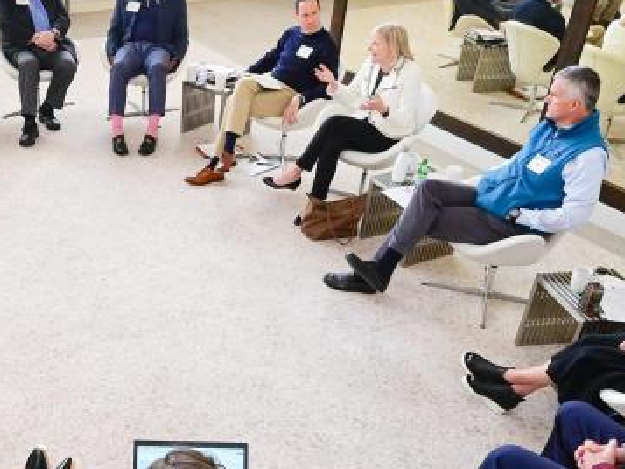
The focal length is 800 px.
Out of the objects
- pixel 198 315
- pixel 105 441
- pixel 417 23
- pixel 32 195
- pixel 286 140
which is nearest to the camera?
pixel 105 441

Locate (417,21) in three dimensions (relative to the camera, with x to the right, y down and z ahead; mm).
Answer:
(981, -2115, 8470)

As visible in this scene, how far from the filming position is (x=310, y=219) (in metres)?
4.40

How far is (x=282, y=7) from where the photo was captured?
8.73 meters

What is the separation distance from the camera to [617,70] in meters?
5.40

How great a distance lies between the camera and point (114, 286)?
3.78 meters

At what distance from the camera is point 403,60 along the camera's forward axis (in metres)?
4.48

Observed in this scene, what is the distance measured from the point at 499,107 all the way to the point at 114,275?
3756mm

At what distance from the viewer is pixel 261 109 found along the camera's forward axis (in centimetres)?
497

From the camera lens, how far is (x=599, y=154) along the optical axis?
11.8 ft

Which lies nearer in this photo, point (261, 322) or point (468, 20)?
point (261, 322)

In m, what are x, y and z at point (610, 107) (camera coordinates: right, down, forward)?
(1.82, -0.79, 5.57)

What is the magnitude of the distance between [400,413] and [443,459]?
27 centimetres

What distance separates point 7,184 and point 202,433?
8.15 ft

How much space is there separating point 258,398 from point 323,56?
2520 mm

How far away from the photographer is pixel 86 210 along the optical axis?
14.7ft

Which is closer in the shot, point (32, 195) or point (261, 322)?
point (261, 322)

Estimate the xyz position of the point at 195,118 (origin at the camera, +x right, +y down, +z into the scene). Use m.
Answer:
(-0.84, -0.82, 5.61)

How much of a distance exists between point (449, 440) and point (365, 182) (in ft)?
6.53

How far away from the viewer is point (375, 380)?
3.38m

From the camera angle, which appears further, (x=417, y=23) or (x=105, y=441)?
(x=417, y=23)

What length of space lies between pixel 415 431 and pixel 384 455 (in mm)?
208

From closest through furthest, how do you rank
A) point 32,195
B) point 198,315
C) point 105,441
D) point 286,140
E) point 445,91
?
point 105,441 → point 198,315 → point 32,195 → point 286,140 → point 445,91
